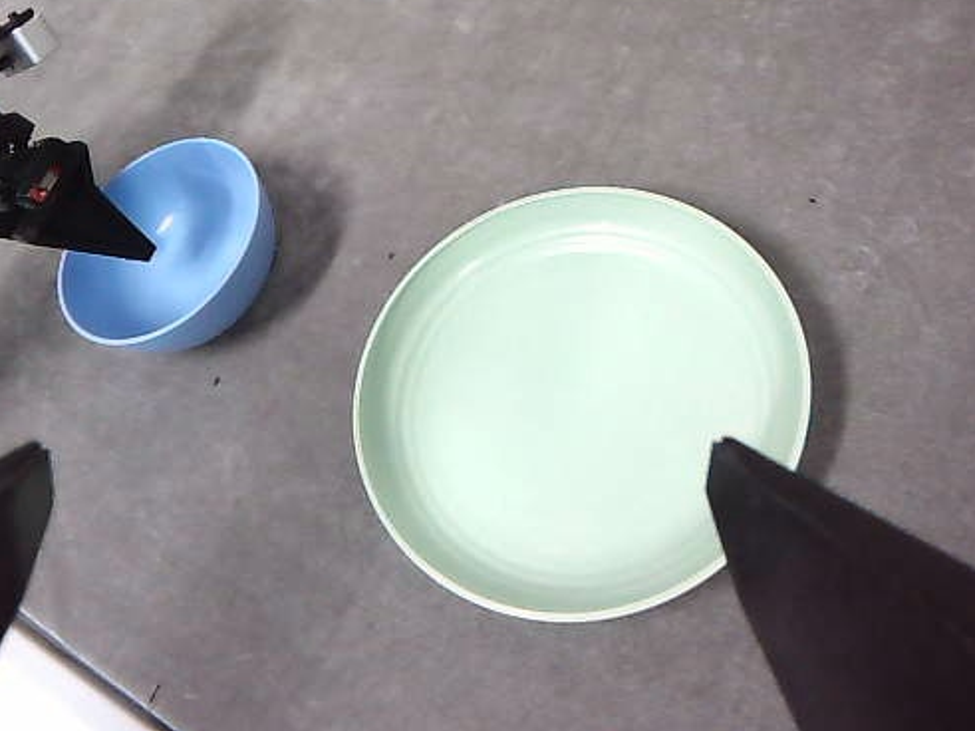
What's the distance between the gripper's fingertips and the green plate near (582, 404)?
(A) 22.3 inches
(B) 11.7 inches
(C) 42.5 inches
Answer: (B)
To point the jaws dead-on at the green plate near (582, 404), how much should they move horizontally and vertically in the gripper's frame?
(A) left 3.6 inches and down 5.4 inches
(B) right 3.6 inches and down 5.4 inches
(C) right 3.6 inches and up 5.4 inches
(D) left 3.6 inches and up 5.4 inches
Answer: (B)
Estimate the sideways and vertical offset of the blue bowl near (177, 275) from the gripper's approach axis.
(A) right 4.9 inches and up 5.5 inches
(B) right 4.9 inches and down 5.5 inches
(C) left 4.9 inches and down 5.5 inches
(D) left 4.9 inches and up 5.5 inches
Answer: (C)
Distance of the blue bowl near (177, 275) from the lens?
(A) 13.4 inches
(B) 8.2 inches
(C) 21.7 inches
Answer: (C)
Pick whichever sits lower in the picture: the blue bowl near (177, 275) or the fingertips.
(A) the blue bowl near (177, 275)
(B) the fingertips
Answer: (B)
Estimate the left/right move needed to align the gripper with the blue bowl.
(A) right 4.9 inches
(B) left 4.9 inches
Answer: (B)
